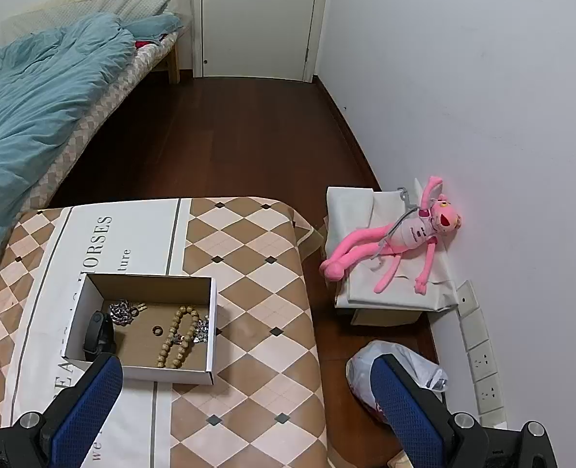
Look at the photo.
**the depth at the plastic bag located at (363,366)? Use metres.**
0.724 m

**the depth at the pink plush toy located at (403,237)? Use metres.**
0.813 m

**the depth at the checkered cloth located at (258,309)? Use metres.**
0.405 m

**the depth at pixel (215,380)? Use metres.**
0.330 m

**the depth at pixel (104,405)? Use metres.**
0.074 m

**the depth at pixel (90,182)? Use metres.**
1.132 m

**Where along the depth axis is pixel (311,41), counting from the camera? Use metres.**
1.923 m

